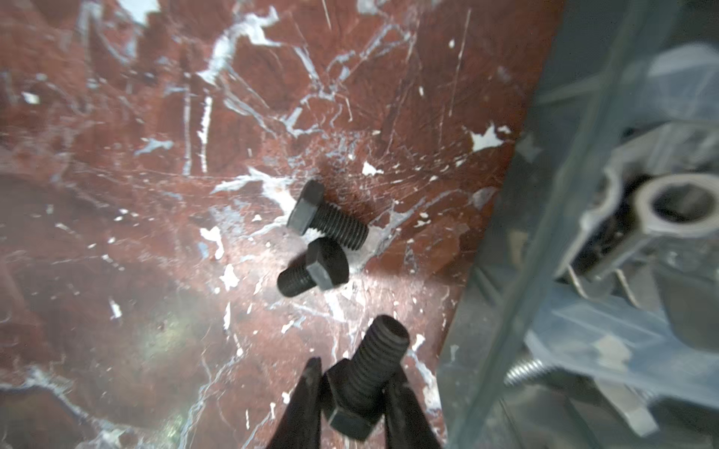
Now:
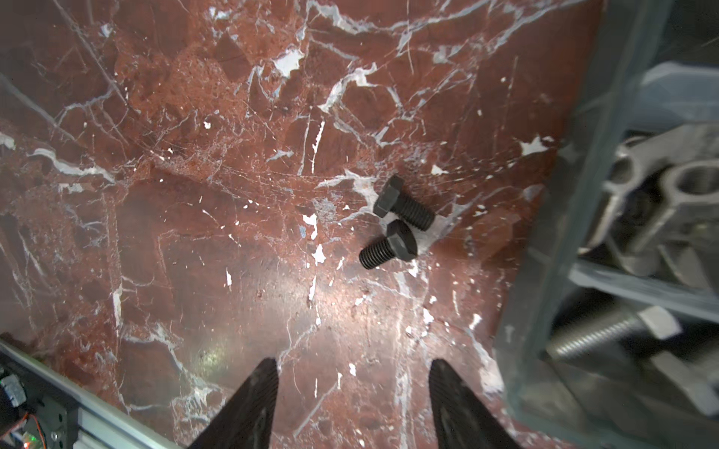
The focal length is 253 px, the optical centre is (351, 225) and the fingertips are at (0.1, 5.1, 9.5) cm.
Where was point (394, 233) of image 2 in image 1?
[315, 260]
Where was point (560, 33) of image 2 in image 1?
out of view
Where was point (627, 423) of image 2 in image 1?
out of view
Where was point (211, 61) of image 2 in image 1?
out of view
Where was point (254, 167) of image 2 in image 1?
[119, 163]
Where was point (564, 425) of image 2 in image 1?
out of view
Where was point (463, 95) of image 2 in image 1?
[400, 65]
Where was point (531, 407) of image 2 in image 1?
out of view
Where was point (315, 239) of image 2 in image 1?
[221, 259]
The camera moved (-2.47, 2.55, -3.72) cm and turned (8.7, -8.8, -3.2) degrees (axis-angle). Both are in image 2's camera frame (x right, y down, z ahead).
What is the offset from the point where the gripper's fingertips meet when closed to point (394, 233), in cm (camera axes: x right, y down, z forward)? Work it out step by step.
Match in image 1: (315, 260)
Lens distortion: small
Corrected for the turn = (315, 260) rotated by (-8.7, 8.8, 3.2) degrees = (351, 299)
Shift in y = 299 - 233 = 66 px
Pixels from centre = 299 - 225 = 74 px
Depth = (focal length * move down - pixels from centre * move ahead) / shift = (253 * 2.55 - 74 * (-3.72)) / 66 = (645.15 - (-275.28)) / 66 = 920.43 / 66 = 13.9 cm
Right of the camera = (x - centre x) * depth / focal length = (394 - 351) * 13.9 / 253 = 2.4 cm
Down from the camera = (y - centre y) * depth / focal length = (233 - 225) * 13.9 / 253 = 0.4 cm
From the fingertips = (right, down, depth) - fingertips = (2.4, 0.4, 13.9) - (0.1, 5.1, 9.5) = (2.3, -4.7, 4.4) cm
Is that point where the fingertips would close? no
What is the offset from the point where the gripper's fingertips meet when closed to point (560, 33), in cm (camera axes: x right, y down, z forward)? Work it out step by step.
Match in image 1: out of view, so can't triangulate
Estimated depth: about 12.8 cm
Right of the camera: about 10.6 cm
Down from the camera: about -9.1 cm
From the fingertips = (right, down, depth) - fingertips = (10.6, -9.1, 12.8) - (0.1, 5.1, 9.5) = (10.5, -14.2, 3.3) cm
Is that point where the fingertips would close? no
